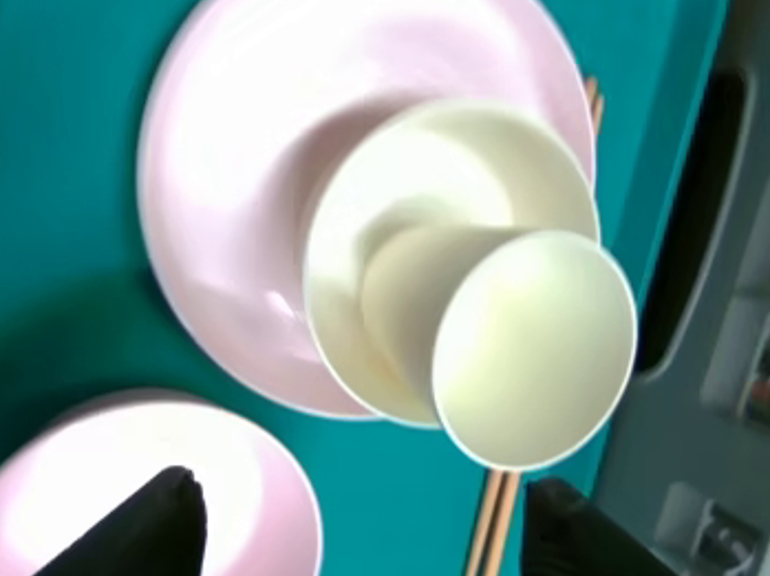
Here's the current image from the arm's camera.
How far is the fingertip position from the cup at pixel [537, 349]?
6.8 inches
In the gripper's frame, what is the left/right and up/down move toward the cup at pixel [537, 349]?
2.4 inches right, then 2.9 inches down
